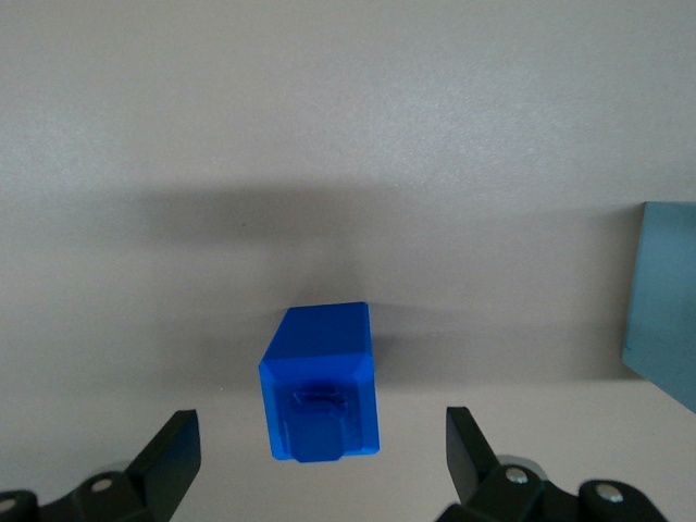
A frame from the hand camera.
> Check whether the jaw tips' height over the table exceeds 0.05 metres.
Yes.
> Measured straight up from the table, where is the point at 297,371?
Roughly 0.071 metres.
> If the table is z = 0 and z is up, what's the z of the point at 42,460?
Roughly 0.000 metres.
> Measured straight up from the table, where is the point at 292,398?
Roughly 0.074 metres.
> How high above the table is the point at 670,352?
Roughly 0.036 metres.
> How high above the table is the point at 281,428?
Roughly 0.076 metres.
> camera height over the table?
Roughly 0.223 metres.
